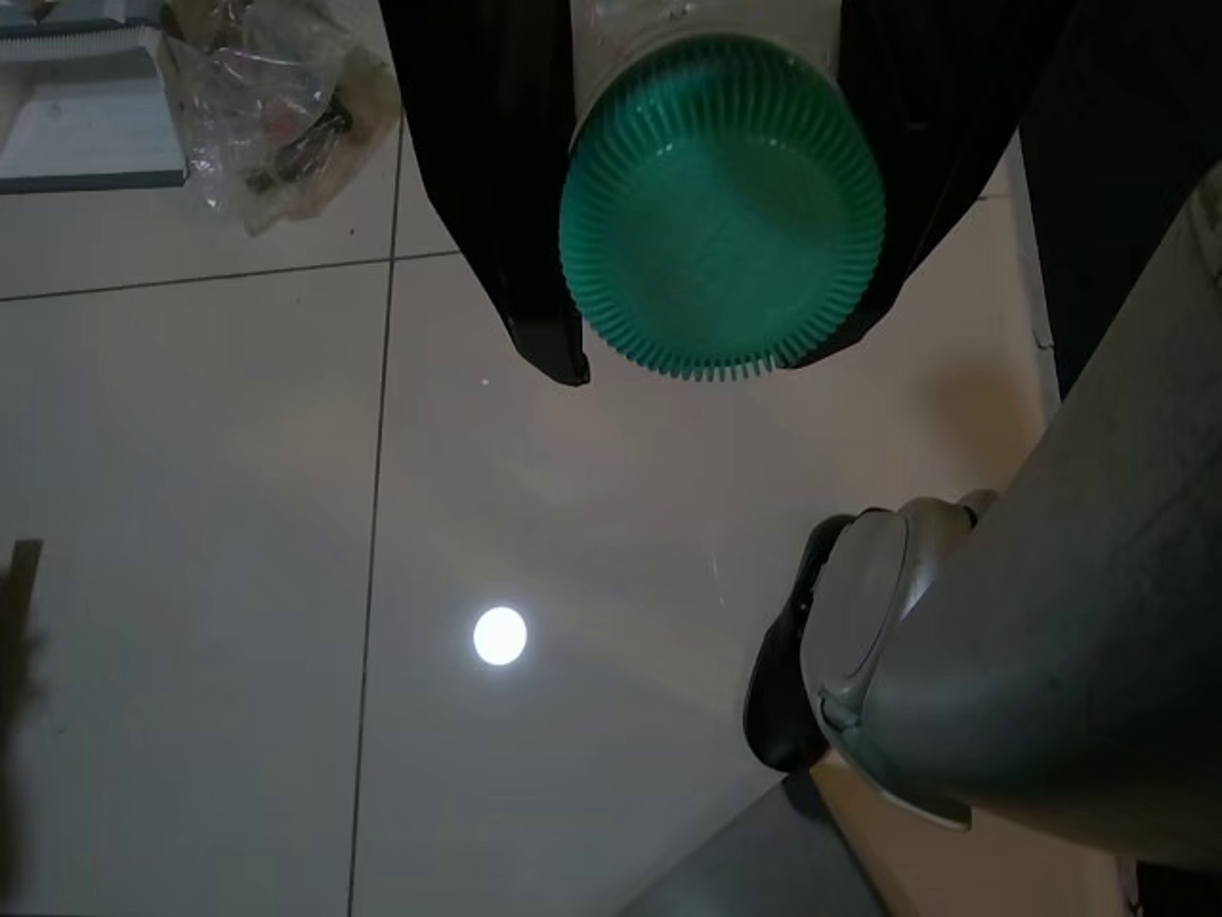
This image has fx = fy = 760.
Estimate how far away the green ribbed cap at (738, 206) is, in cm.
6.8
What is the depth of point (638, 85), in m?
0.06
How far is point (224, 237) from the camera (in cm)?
68.5
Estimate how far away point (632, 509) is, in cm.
61.4
